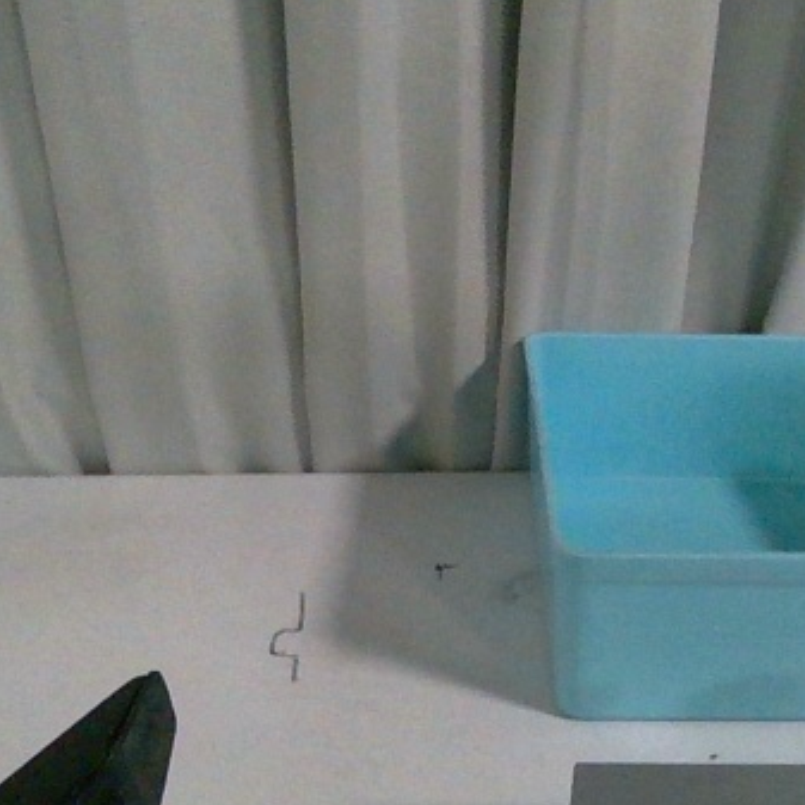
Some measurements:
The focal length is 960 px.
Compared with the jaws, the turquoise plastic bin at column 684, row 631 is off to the right.
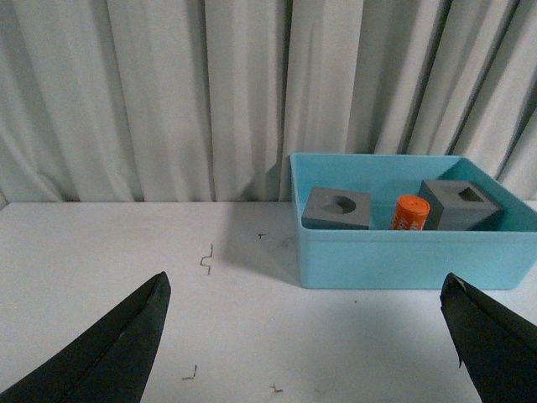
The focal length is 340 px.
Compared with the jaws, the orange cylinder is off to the right.
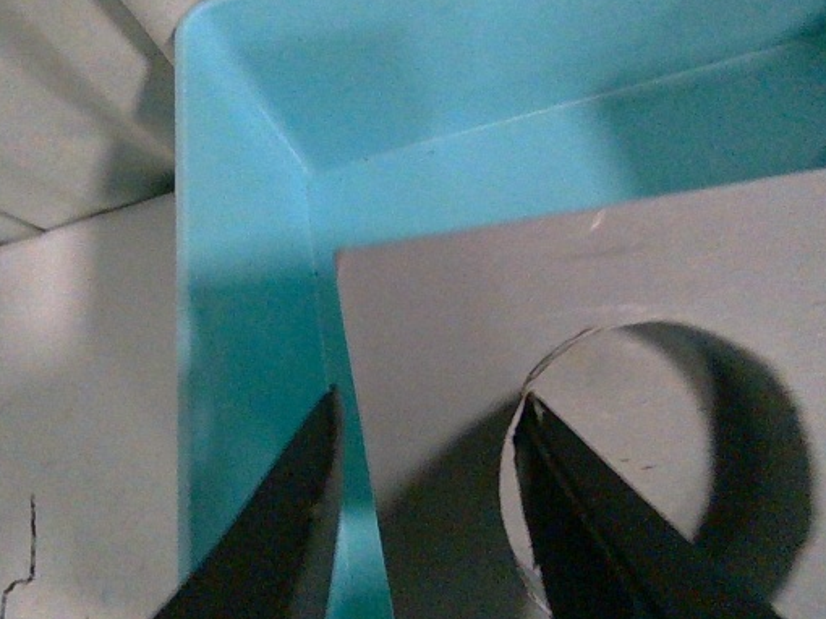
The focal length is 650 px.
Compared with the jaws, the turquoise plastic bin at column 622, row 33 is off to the right.
